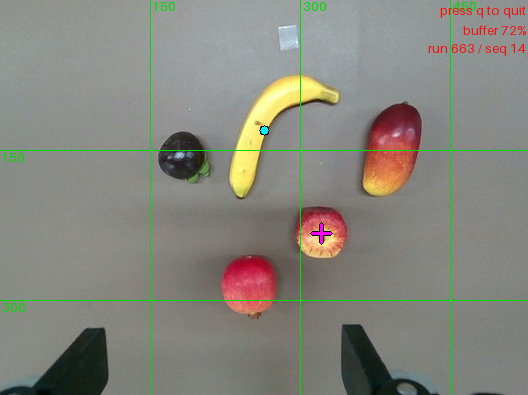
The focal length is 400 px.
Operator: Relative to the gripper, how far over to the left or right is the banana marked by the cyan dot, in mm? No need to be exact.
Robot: right 26mm
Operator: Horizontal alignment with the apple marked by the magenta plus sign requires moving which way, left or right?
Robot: right
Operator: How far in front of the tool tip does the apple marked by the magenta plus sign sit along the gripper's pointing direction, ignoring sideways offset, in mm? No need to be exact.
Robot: 338mm
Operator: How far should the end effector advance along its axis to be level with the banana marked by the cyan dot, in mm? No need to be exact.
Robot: 359mm
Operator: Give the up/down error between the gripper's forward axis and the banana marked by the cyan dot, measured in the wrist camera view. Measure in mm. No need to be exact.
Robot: up 102mm
